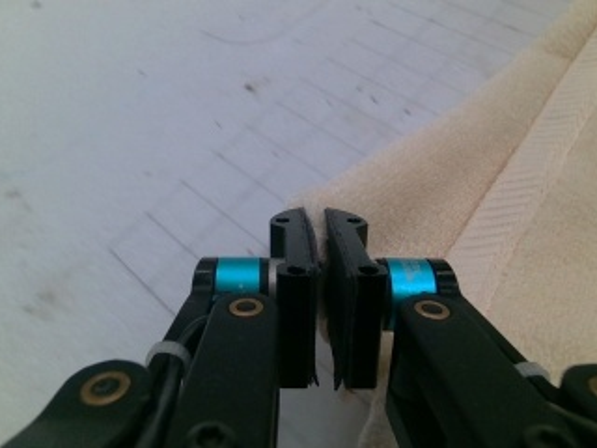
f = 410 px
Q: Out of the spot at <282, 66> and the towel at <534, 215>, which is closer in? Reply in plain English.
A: The towel at <534, 215> is the nearer one.
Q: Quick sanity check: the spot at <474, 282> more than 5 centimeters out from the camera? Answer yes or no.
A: Yes
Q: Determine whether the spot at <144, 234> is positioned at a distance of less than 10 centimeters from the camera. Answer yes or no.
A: No
